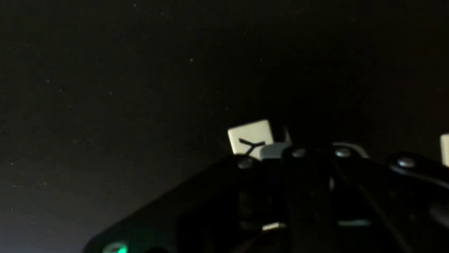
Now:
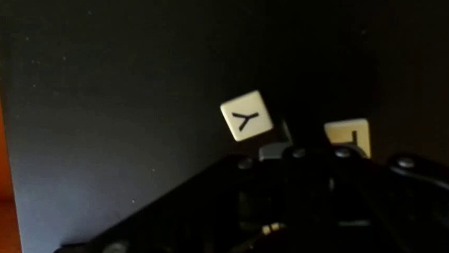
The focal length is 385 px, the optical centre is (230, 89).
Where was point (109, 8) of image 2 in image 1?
[94, 138]
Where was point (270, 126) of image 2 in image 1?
out of view
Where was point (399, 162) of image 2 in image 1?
on the gripper
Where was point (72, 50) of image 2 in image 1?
[54, 176]
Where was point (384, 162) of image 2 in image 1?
on the gripper
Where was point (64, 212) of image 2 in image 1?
out of view
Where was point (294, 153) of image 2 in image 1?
on the gripper
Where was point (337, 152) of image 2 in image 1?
on the gripper
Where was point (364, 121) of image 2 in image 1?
out of view
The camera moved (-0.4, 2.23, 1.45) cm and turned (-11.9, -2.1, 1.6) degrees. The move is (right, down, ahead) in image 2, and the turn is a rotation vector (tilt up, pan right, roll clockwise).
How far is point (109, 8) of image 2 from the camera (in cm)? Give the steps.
Match in image 1: (94, 138)
Lens distortion: small
With the camera's turn undone = (94, 138) rotated by (11.9, 2.1, -1.6) degrees = (111, 61)
Shift in y = 61 - 8 = 53 px
Pixels from centre = 61 - 89 = -28 px
Depth = (focal length * move down - pixels from centre * move ahead) / shift = (385 * 2.23 - (-28) * 1.45) / 53 = (858.55 - (-40.6)) / 53 = 899.15 / 53 = 17.0 cm
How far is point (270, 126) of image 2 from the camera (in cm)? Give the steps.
Match in image 1: out of view, so can't triangulate
Depth by eye ≈ 17.9 cm
